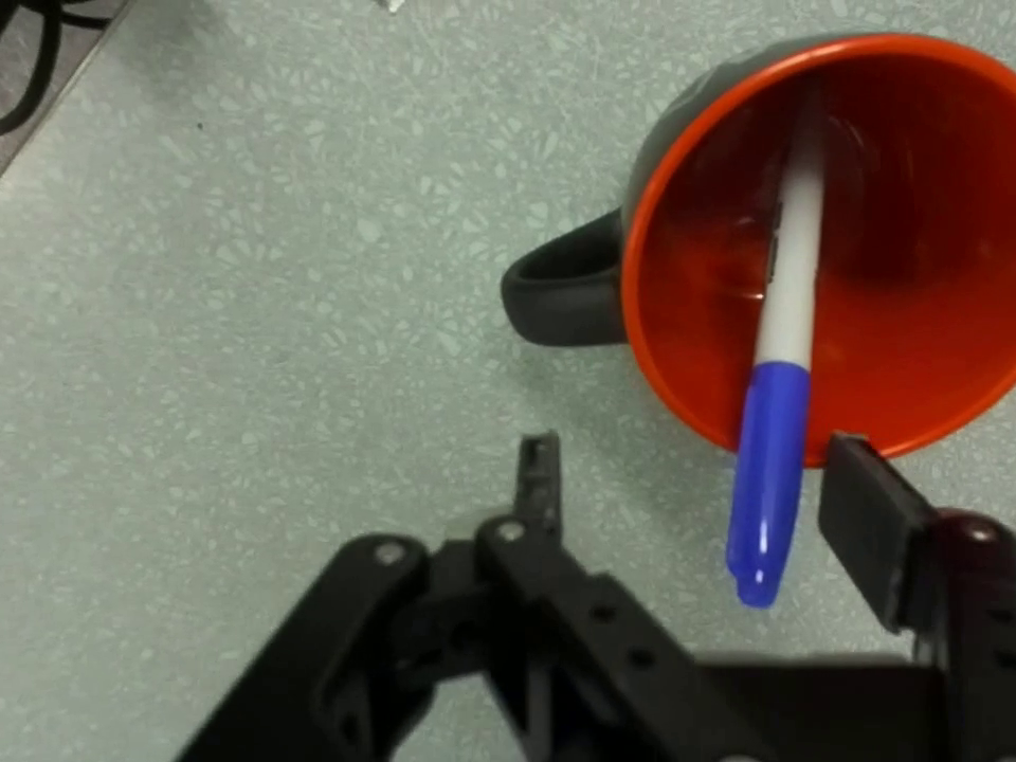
**Edge to edge, how wide is the marker in mm? Format: JSON**
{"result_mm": 12}

**Range to the marker in mm? Format: JSON**
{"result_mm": 158}

